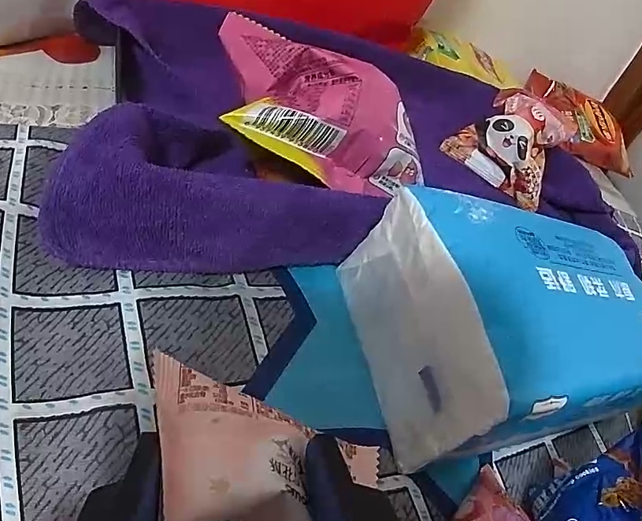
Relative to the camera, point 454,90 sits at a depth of 39.0 centimeters.
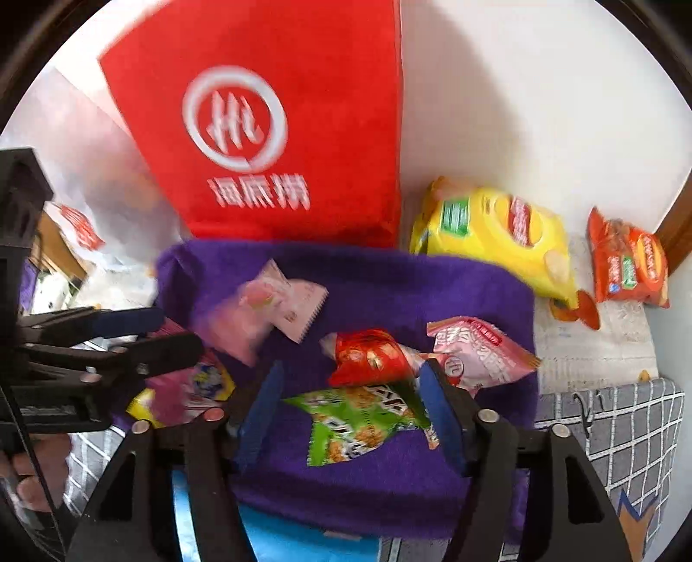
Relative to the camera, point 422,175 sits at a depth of 27.1 centimeters.
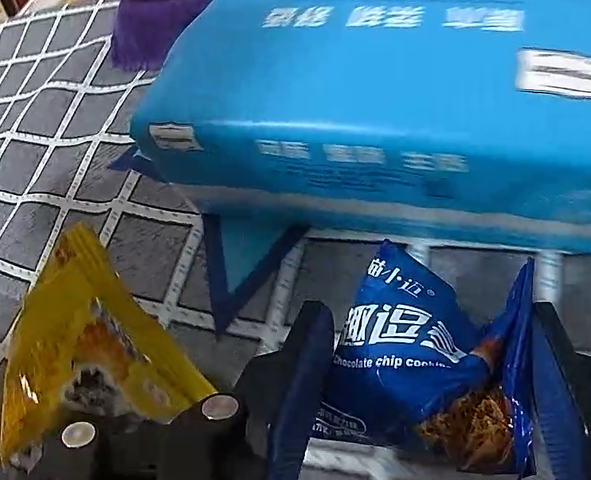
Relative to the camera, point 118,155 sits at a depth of 23.0 centimeters.
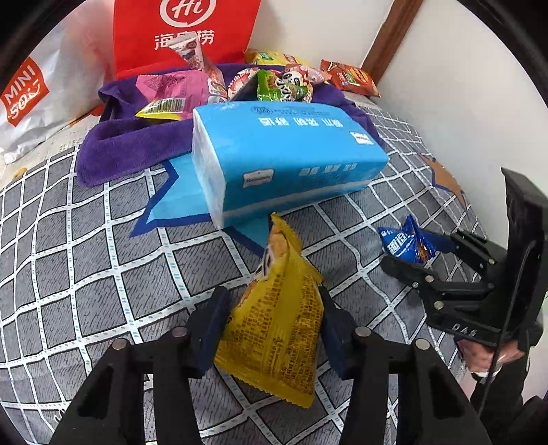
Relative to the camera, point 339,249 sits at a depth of 16.4 centimeters.
